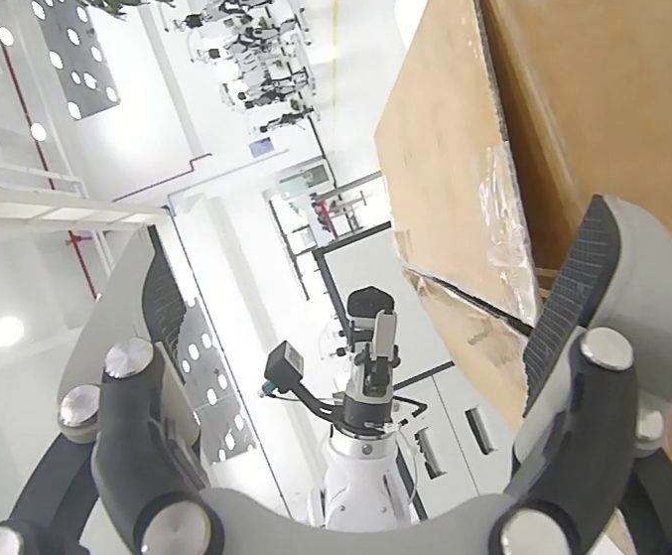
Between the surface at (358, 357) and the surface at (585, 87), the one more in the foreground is the surface at (585, 87).
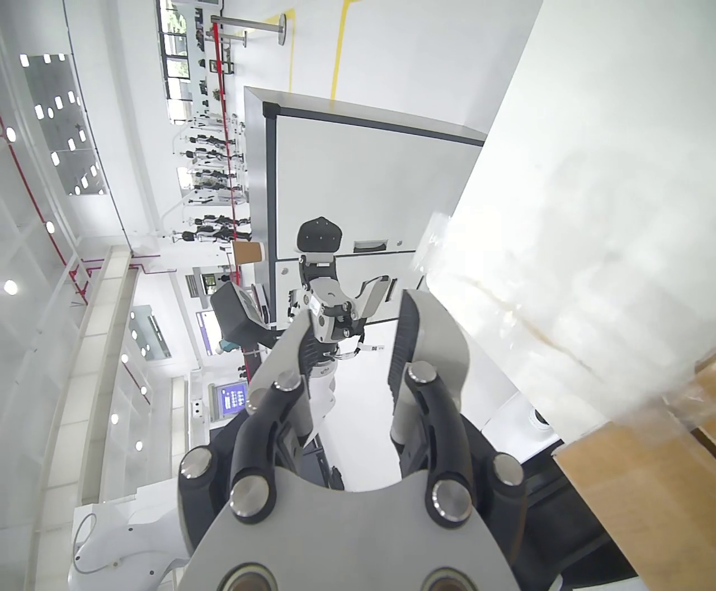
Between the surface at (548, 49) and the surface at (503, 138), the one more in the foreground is the surface at (548, 49).
